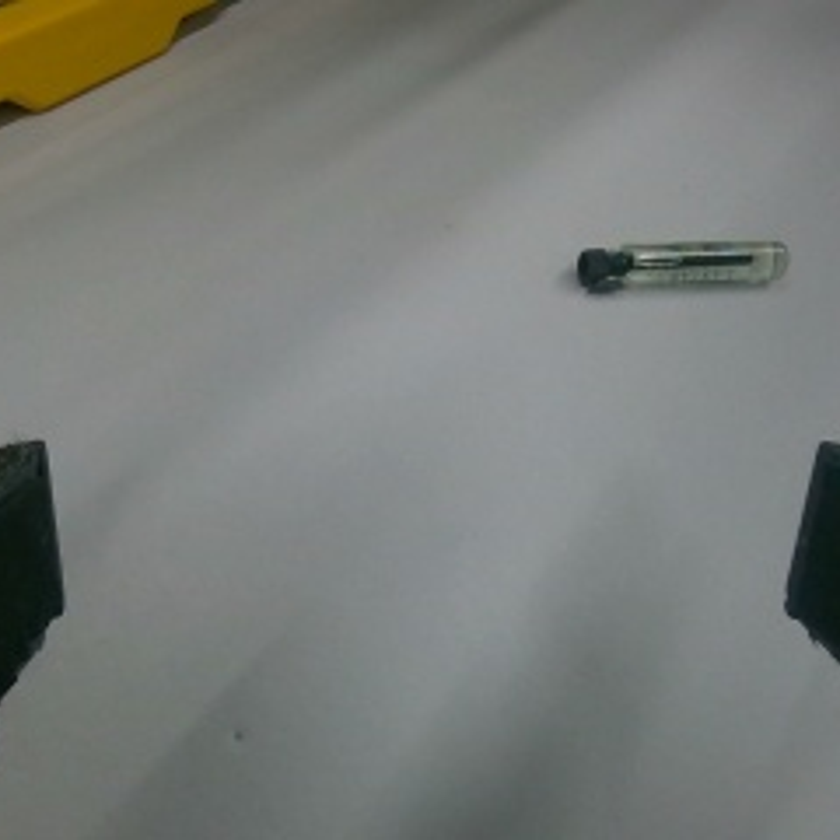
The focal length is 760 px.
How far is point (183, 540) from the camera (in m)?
0.14
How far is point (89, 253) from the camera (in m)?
0.19
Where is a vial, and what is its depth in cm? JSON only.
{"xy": [684, 264], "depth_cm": 18.5}
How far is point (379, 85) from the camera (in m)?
0.24
